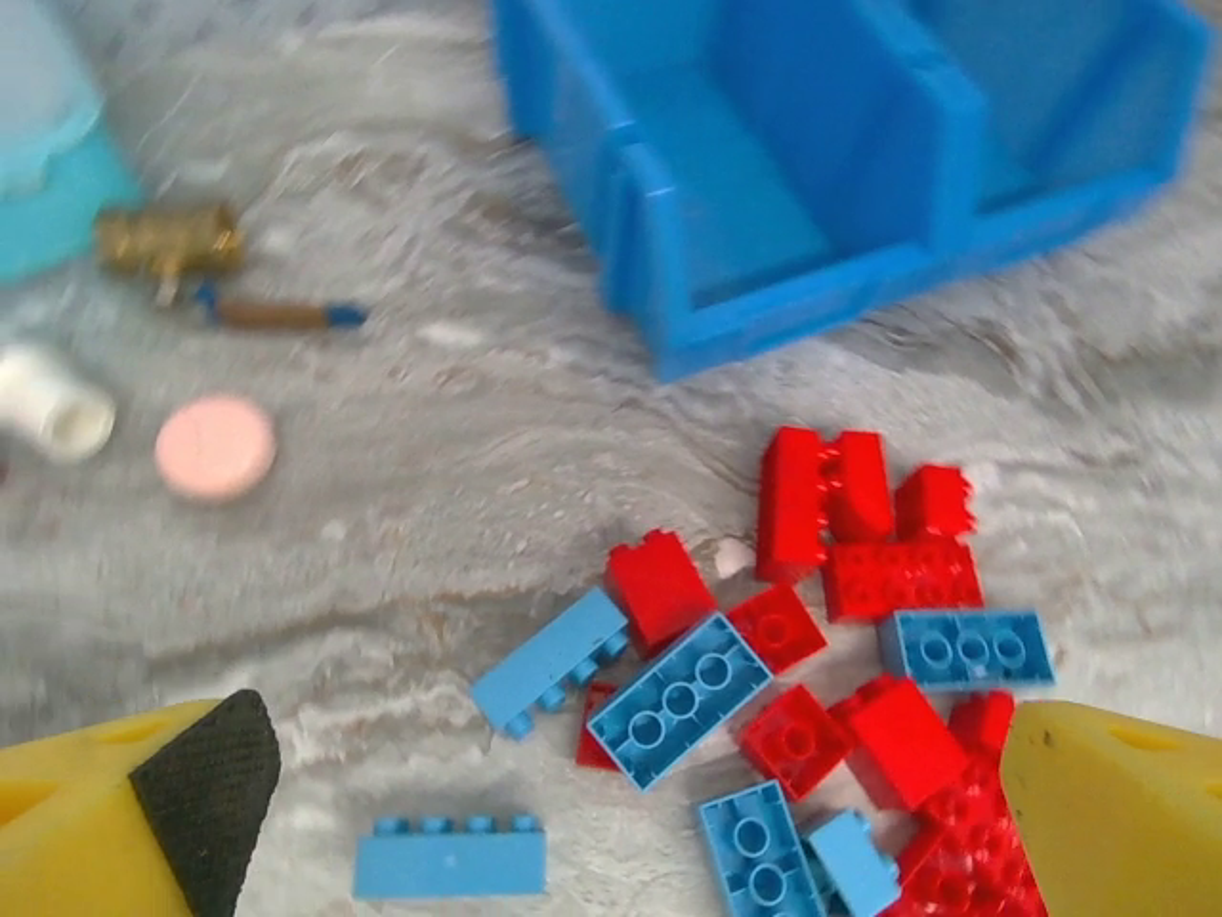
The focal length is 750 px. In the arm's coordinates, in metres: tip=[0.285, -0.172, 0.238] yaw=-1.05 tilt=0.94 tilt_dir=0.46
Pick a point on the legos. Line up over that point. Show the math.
Legos: pixel (678, 698)
Spot straight below the gripper: (583, 820)
Offset right in the picture: about 0.034 m
Offset up in the picture: about 0.041 m
Picture right, in the arm's axes = (cos(yaw), sin(yaw)) = (cos(-1.05), sin(-1.05)) = (0.498, -0.867)
Picture up, in the arm's axes = (-sin(yaw), cos(yaw)) = (0.867, 0.498)
Move = offset right * picture right + offset up * picture up = 0.034 * (0.498, -0.867) + 0.041 * (0.867, 0.498) = (0.052, -0.009) m
Target = tip + move = (0.285, -0.172) + (0.052, -0.009) = (0.337, -0.181) m
Length of the move = sqrt(0.052^2 + (-0.009)^2) = 0.053 m
Lined up before the move (within 0.02 m)? 0.053 >= 0.02, so no
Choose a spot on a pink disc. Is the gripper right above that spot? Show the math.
Pink disc: pixel (214, 446)
Spot straight below the gripper: (583, 820)
Offset right in the picture: about -0.165 m
Offset up in the picture: about 0.145 m
Picture right, in the arm's axes = (cos(yaw), sin(yaw)) = (cos(-1.05), sin(-1.05)) = (0.498, -0.867)
Picture up, in the arm's axes = (-sin(yaw), cos(yaw)) = (0.867, 0.498)
Move = offset right * picture right + offset up * picture up = -0.165 * (0.498, -0.867) + 0.145 * (0.867, 0.498) = (0.044, 0.215) m
Target = tip + move = (0.285, -0.172) + (0.044, 0.215) = (0.329, 0.043) m
Length of the move = sqrt(0.044^2 + 0.215^2) = 0.219 m
Lined up (within 0.02 m)? 0.219 >= 0.02, so no
